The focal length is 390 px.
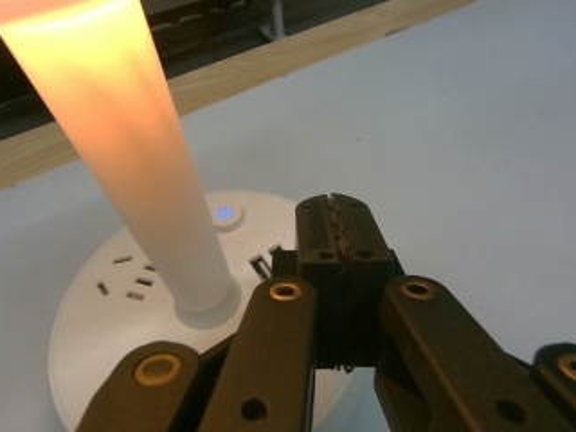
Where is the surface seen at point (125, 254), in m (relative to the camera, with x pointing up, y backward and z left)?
(-0.016, -0.160, 0.067)

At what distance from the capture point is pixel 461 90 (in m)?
0.27

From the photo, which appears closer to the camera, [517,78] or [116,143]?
[116,143]

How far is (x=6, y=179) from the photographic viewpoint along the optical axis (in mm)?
267

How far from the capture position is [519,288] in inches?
6.64

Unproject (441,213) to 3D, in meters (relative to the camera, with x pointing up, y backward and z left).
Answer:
(0.001, -0.201, -0.079)

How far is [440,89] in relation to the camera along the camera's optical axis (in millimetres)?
276

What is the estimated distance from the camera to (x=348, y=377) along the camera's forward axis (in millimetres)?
115

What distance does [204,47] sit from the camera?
1688mm

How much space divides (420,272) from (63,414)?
0.480 ft

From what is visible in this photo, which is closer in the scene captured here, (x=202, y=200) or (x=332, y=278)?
(x=332, y=278)

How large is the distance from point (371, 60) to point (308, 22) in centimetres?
153.8

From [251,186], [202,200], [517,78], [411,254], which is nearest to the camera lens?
[202,200]

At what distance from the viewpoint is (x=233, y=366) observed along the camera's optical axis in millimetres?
54

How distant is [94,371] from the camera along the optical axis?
129mm

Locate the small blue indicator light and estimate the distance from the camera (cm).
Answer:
(225,215), 16.8 cm

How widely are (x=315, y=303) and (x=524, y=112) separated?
0.820 ft

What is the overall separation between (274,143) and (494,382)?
0.703 feet
